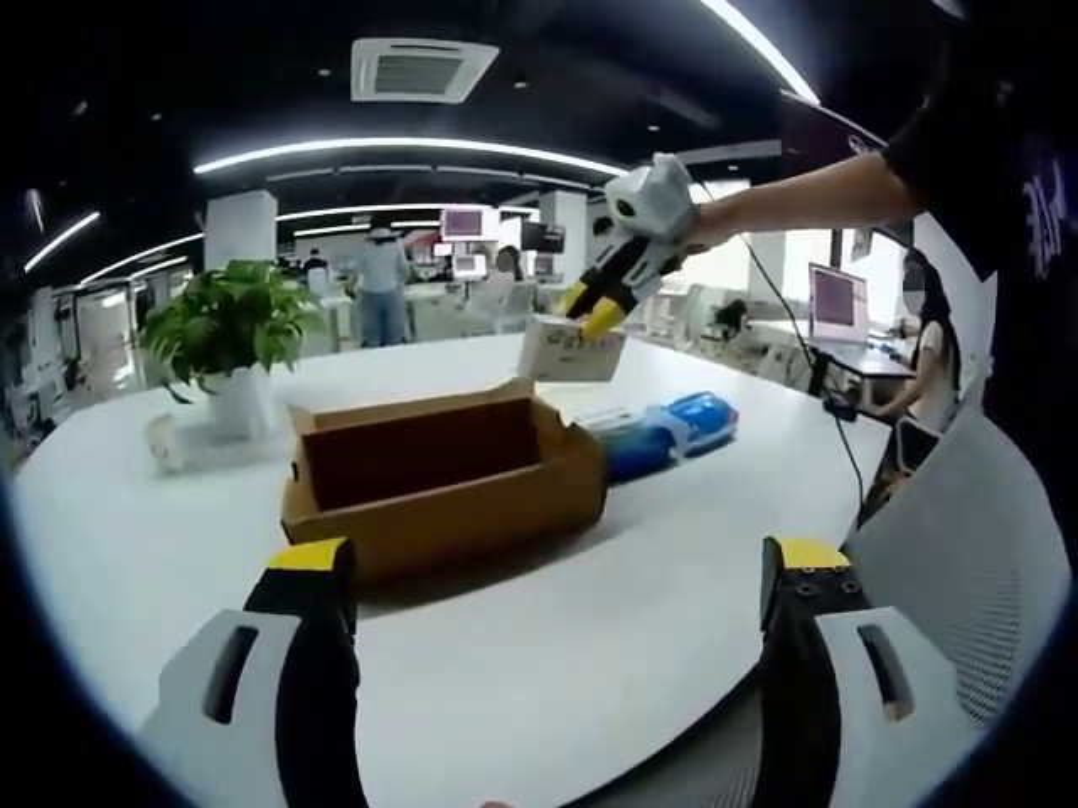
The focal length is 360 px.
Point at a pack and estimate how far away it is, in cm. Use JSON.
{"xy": [570, 350], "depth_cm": 35.8}
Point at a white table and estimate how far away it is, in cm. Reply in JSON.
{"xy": [674, 573], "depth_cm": 28.0}
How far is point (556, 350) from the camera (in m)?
0.350
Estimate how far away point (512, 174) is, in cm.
518.5
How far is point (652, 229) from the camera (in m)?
0.317
